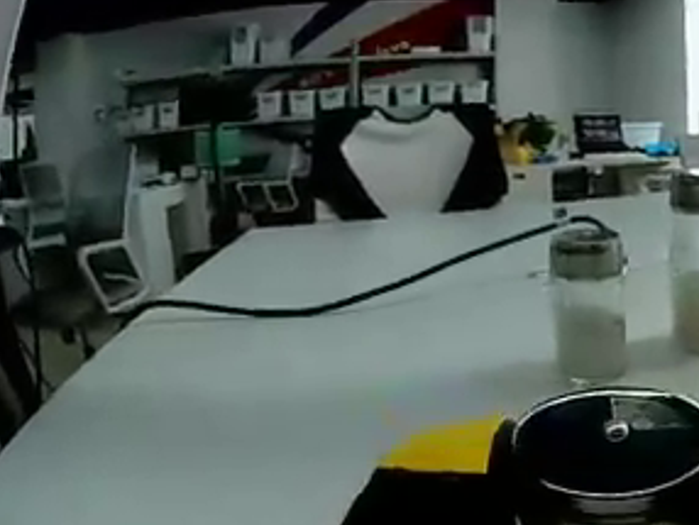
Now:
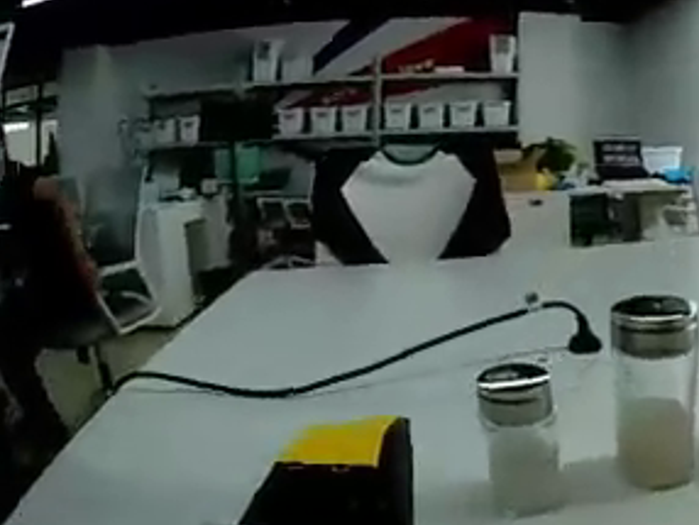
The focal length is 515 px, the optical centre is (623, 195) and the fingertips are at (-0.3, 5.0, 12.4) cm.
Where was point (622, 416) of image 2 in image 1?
[675, 290]
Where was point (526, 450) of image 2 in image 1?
[593, 315]
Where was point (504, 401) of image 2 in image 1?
[580, 250]
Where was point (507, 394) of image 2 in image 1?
[584, 242]
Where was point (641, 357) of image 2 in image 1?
out of view
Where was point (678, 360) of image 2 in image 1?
out of view
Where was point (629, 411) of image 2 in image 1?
[682, 284]
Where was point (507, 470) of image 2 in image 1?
[573, 337]
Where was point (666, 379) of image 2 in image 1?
out of view
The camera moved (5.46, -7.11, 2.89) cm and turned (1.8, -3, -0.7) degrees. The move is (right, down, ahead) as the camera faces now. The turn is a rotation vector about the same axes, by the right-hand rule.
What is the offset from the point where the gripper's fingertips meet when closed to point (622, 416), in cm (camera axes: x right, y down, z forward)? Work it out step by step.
In image 1: (675, 290)
Lens distortion: too large to triangulate
Estimated depth ≈ 30.1 cm
Right of the camera ≈ -0.1 cm
Down from the camera ≈ 13.8 cm
Offset = (right, down, depth) - fingertips = (-0.1, 13.8, 30.1) - (-0.3, 5.0, 12.4) = (0.2, 8.8, 17.7) cm
Would the fingertips close on that exact spot? no
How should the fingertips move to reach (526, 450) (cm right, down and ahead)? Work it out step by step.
In image 1: (593, 315)
Lens distortion: too large to triangulate
Estimated depth ≈ 26.5 cm
Right of the camera ≈ -5.5 cm
Down from the camera ≈ 14.6 cm
Offset = (right, down, depth) - fingertips = (-5.5, 14.6, 26.5) - (-0.3, 5.0, 12.4) = (-5.2, 9.6, 14.1) cm
Would the fingertips close on that exact spot? no
